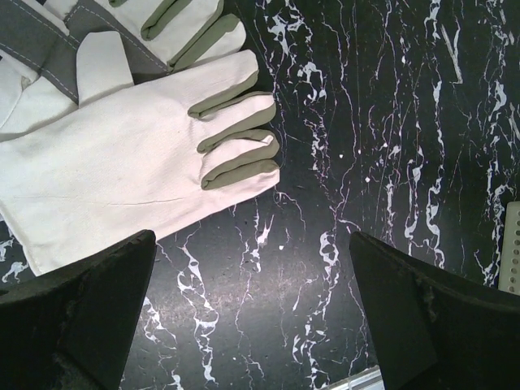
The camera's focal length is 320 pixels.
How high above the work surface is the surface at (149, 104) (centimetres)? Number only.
2.3
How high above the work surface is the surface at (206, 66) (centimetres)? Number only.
1.7
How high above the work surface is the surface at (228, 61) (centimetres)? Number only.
1.7
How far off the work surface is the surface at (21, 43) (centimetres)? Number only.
1.8
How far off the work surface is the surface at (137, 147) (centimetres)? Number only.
1.6
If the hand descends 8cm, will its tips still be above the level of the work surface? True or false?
True.
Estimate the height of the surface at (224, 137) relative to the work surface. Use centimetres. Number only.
1.6
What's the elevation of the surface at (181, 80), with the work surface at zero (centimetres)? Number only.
1.9
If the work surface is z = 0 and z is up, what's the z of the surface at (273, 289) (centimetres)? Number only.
0.0
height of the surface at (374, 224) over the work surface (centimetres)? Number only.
0.0
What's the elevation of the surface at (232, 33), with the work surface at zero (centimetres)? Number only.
1.5
